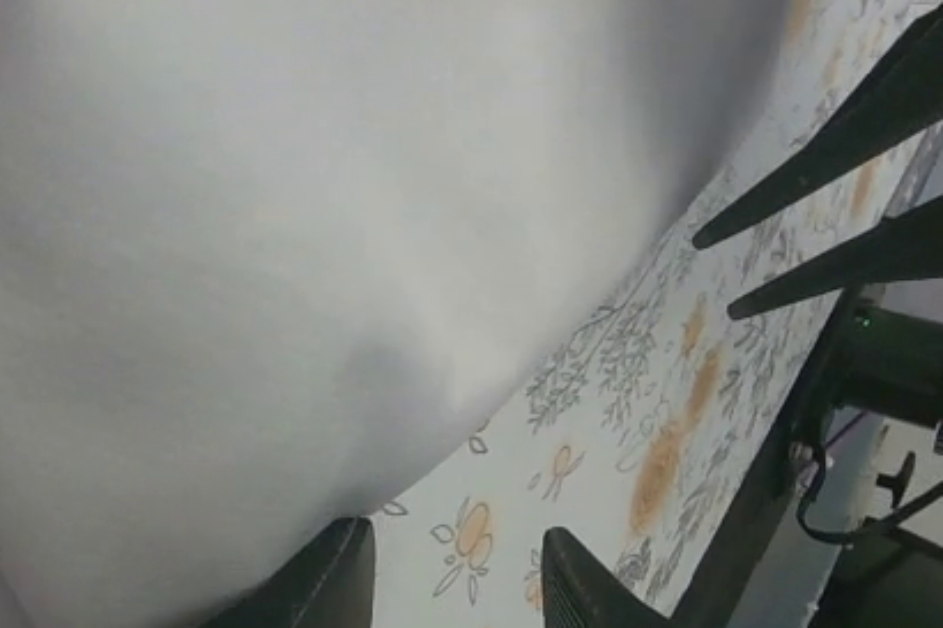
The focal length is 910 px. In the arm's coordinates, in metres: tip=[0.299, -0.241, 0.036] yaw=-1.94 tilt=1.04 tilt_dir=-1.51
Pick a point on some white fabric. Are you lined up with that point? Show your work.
White fabric: at (178, 194)
Spot straight below the gripper: (347, 500)
Offset right in the image ~ -0.038 m
Offset up in the image ~ 0.064 m
Image right, in the arm's axes = (cos(yaw), sin(yaw)) = (cos(-1.94), sin(-1.94)) = (-0.361, -0.933)
Image up, in the arm's axes = (-sin(yaw), cos(yaw)) = (0.933, -0.361)
Move = offset right * image right + offset up * image up = -0.038 * (-0.361, -0.933) + 0.064 * (0.933, -0.361) = (0.073, 0.012) m
New position = tip + move = (0.299, -0.241) + (0.073, 0.012) = (0.372, -0.229) m
Length of the move = sqrt(0.073**2 + 0.012**2) = 0.074 m
Lined up (within 0.02 m)? 0.074 >= 0.02, so no
